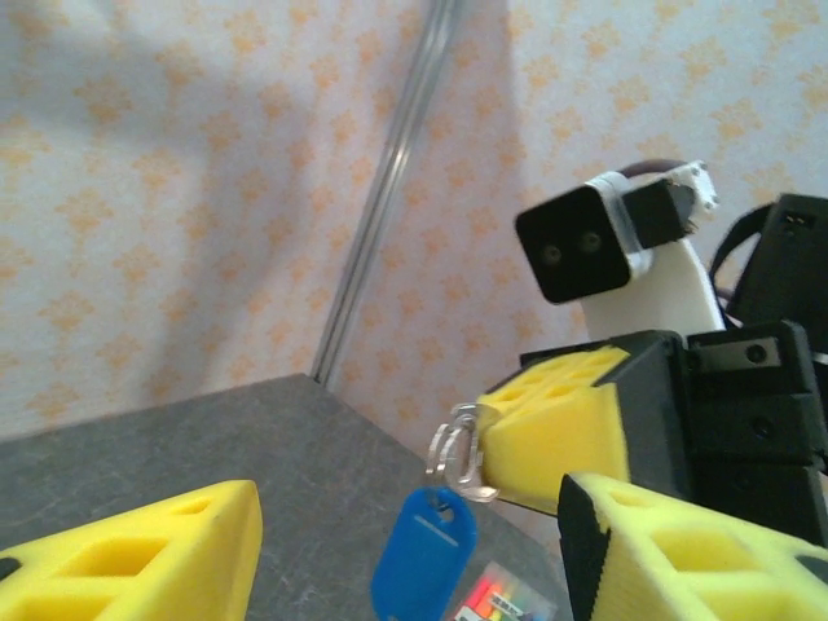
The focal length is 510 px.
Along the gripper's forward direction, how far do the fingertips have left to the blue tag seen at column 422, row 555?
Approx. 24 mm.
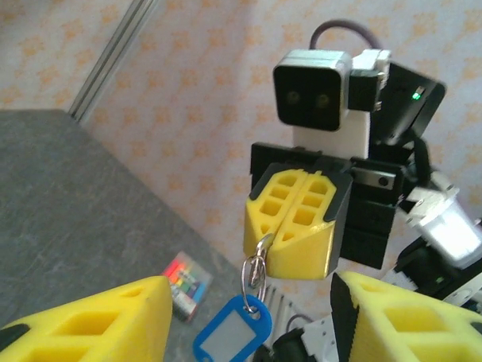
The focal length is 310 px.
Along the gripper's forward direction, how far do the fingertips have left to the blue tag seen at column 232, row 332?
Approx. 18 mm.
